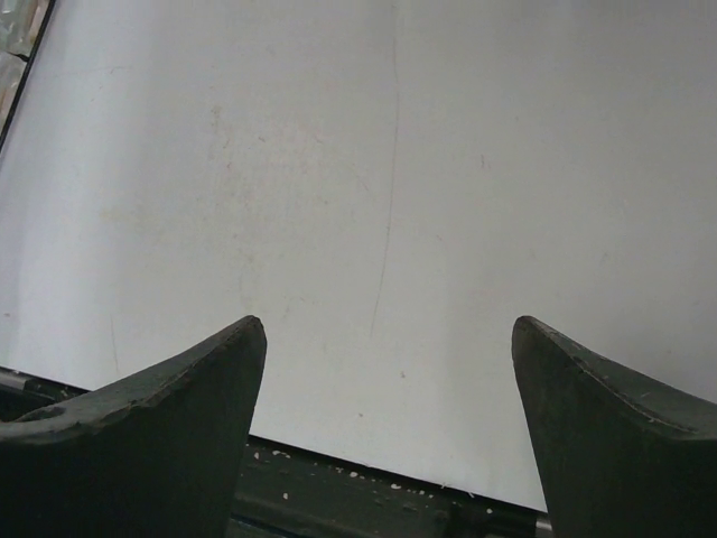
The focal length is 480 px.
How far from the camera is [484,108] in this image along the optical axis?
0.344 metres

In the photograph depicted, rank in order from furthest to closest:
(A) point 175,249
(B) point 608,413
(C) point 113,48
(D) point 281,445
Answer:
(C) point 113,48
(A) point 175,249
(D) point 281,445
(B) point 608,413

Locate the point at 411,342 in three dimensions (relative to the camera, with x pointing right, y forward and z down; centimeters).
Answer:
(3.9, 35.2, 5.4)

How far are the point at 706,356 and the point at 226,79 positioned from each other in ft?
1.393

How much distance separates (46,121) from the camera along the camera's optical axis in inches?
20.14

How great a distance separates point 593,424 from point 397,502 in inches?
11.66

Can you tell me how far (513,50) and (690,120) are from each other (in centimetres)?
12.7

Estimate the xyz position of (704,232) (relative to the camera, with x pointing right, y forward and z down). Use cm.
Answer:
(21.7, 28.7, -2.3)

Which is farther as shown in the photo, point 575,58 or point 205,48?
point 205,48

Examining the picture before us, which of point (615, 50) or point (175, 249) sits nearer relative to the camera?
point (615, 50)

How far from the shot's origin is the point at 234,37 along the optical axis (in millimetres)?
431

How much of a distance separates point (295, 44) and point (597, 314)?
32.0cm

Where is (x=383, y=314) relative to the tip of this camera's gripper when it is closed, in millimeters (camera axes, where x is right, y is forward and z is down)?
(11, 212, 16)

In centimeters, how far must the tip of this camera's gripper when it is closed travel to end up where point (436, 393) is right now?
21.2

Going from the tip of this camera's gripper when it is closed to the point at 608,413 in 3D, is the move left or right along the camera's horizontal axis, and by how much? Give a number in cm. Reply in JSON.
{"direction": "right", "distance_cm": 3.4}

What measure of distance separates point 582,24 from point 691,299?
200 mm

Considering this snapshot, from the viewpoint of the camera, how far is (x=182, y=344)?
428mm

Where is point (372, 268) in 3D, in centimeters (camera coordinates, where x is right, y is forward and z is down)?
(1.1, 36.8, 0.0)

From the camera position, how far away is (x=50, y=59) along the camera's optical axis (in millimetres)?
516

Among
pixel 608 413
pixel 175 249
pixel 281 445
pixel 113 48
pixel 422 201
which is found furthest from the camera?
pixel 113 48

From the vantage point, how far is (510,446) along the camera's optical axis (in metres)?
0.321

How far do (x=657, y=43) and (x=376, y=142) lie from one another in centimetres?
20.2

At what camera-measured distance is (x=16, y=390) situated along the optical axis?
492mm

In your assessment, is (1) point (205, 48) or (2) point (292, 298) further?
(1) point (205, 48)

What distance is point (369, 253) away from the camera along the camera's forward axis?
0.370 m

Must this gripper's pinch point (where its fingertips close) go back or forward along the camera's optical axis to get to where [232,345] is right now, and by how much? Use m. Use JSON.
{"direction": "back", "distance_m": 0.025}

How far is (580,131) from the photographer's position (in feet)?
1.045
